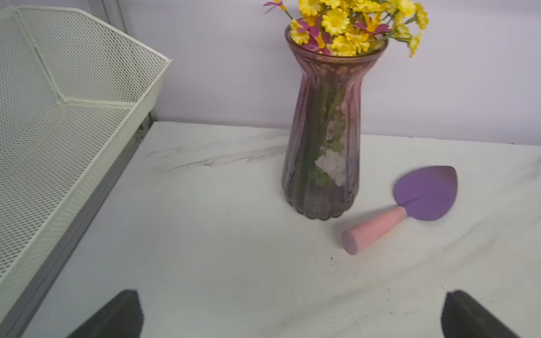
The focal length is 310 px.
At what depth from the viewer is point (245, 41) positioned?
45.5cm

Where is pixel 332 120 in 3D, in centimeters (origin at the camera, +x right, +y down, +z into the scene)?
(6.7, -5.0, 32.1)

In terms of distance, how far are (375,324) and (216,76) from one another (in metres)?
0.392

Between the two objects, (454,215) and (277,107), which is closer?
(454,215)

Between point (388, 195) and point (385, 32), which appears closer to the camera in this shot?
point (385, 32)

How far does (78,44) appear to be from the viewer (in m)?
0.312

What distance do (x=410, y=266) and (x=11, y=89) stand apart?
1.447 ft

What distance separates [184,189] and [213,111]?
0.157 metres

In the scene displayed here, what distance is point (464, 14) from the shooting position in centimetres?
38.4

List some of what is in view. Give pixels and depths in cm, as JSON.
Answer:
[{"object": "trowel", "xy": [410, 204], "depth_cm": 40.5}, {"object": "vase", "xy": [323, 149], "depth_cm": 34.4}]

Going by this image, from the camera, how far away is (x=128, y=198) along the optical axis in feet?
1.451

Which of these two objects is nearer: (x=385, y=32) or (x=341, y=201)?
(x=385, y=32)

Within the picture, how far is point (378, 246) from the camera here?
1.224 feet

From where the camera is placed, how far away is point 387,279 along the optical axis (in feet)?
1.137

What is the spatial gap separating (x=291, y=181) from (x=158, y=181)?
0.197 m

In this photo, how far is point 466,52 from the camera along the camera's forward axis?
41.7 centimetres

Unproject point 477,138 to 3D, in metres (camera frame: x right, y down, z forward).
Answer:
(0.365, -0.051, 0.506)

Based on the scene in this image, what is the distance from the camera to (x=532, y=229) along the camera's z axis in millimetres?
379
